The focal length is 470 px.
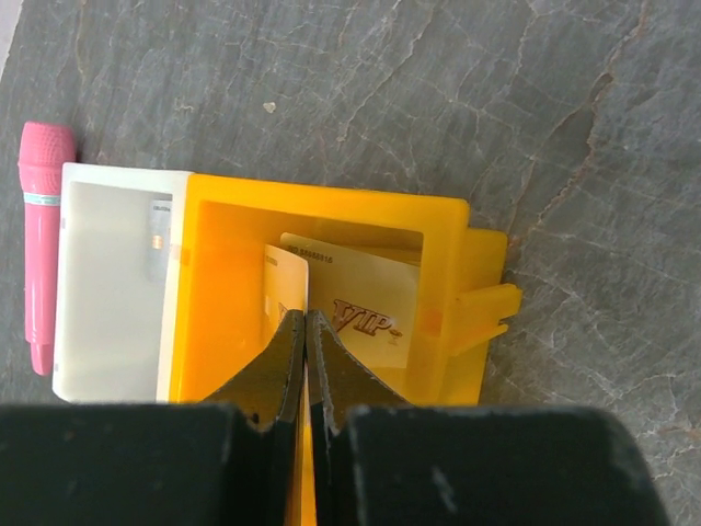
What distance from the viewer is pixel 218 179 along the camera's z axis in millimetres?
182

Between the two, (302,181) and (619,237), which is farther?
(302,181)

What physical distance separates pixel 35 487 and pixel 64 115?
49.7 cm

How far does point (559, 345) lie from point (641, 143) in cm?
7.9

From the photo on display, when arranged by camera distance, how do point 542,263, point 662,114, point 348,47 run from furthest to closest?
point 348,47
point 542,263
point 662,114

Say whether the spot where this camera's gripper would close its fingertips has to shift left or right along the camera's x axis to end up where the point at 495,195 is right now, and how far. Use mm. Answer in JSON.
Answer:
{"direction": "right", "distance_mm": 74}

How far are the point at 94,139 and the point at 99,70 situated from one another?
5.8 cm

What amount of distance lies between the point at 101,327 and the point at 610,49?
11.67 inches

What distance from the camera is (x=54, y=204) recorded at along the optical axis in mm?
391

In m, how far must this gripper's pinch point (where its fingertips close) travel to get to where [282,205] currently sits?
0.042

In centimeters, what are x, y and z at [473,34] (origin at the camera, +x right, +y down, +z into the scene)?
(5.2, -9.8, 20.6)

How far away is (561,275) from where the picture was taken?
0.189 meters

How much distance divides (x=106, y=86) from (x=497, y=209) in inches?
13.55

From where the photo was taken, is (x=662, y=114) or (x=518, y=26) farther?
(x=518, y=26)

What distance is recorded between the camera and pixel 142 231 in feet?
0.980

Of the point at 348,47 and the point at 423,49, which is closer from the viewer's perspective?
the point at 423,49

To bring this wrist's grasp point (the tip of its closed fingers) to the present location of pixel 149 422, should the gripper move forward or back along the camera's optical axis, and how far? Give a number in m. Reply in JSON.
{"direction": "back", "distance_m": 0.117}

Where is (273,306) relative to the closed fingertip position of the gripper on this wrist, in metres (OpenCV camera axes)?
(-0.023, 0.002, 0.070)

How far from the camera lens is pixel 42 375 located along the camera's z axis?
0.471 metres

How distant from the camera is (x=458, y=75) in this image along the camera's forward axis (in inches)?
8.28

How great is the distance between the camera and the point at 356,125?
0.240 meters

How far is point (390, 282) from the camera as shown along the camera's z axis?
0.591ft

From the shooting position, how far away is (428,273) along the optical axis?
135 millimetres

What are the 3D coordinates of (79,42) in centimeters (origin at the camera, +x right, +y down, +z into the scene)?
(-24.5, -20.0, 40.6)

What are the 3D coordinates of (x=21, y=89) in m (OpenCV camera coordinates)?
(-0.358, -0.189, 0.482)

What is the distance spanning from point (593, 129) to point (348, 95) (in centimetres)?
11.5

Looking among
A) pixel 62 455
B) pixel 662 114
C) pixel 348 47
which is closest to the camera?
pixel 62 455
